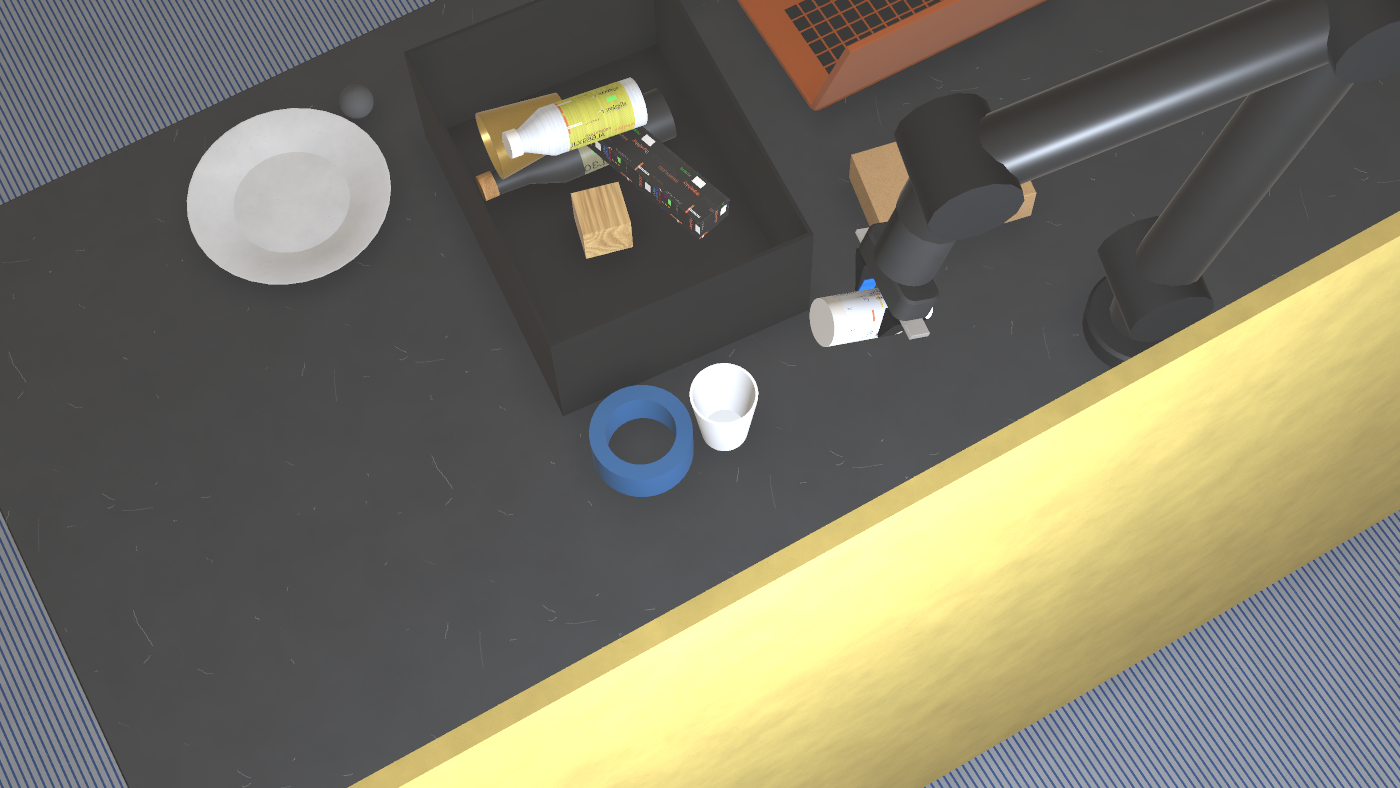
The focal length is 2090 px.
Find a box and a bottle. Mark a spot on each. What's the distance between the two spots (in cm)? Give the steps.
Box: at (665, 179), depth ≈ 229.0 cm
Bottle: at (579, 120), depth ≈ 225.3 cm
Offset in the image plane ≈ 11.0 cm
Depth offset = 229.0 - 225.3 = 3.7 cm
Straight-line distance = √(offset in the image plane² + depth offset²) = √(11.0² + 3.7²) = 11.6 cm
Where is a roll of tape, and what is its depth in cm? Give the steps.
Location: (636, 408)
Edge pixels: (641, 385), (641, 496)
Apparent size = 496 - 385 = 111 px
True size ≈ 12.0 cm
Distance from the camera = focal length · true size / apparent size = 2090 · 12.0 / 111 = 225.9 cm
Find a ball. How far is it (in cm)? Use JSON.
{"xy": [356, 101], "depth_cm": 241.3}
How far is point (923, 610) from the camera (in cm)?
201.8
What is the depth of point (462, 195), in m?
2.32
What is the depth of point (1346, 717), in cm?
280.7
